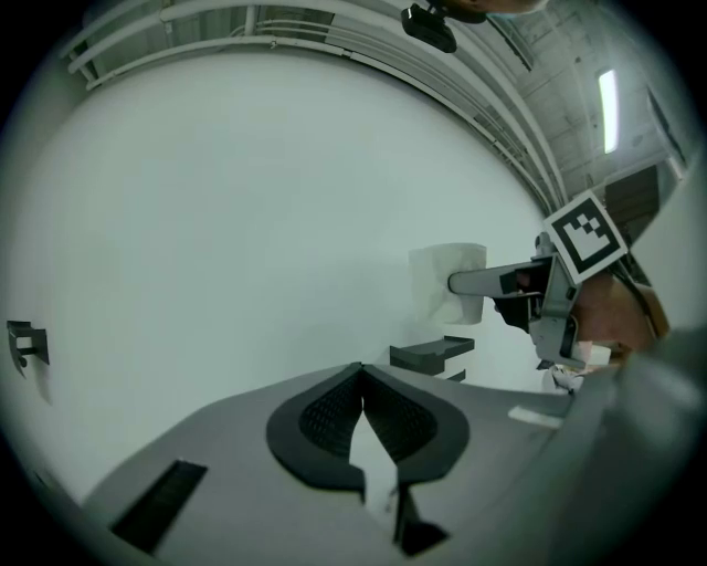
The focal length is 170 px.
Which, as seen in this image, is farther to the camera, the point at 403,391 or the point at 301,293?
the point at 301,293

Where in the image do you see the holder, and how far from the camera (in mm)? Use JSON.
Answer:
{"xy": [431, 355], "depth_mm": 259}

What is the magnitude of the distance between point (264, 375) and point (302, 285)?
0.570 feet

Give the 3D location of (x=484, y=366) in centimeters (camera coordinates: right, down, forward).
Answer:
(43.3, 28.0, 44.1)

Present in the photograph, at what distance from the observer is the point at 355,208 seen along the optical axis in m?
0.36

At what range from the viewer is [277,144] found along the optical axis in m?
0.32

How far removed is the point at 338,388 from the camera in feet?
0.26

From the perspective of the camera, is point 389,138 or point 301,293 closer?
point 301,293

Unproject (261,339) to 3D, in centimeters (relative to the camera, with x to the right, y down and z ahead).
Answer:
(-16.1, 9.8, 25.6)

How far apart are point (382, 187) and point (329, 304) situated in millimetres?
328

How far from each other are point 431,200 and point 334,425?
56.6 cm

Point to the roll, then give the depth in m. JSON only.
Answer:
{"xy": [434, 276], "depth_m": 0.207}

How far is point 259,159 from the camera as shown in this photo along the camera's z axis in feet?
0.97

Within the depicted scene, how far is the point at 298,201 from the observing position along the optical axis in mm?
315

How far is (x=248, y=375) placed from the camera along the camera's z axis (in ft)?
0.78

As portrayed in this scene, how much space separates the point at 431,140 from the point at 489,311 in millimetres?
749

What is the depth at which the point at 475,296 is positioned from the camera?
191mm

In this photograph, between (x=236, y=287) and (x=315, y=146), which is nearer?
(x=236, y=287)

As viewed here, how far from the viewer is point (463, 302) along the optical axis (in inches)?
7.64
